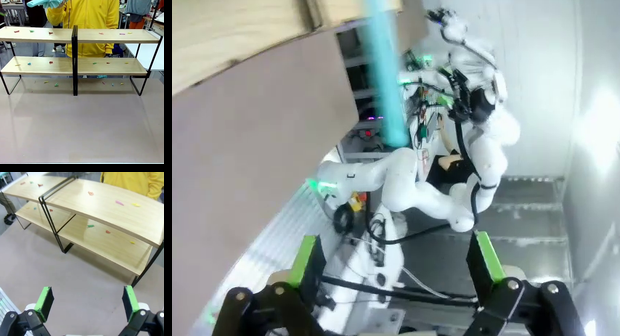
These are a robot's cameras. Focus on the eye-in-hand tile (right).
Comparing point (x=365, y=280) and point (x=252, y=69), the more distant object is point (x=365, y=280).
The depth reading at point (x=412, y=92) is 204.7 cm.
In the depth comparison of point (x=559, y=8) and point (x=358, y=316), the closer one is point (x=358, y=316).
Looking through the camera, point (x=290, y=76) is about 70.2 cm away.
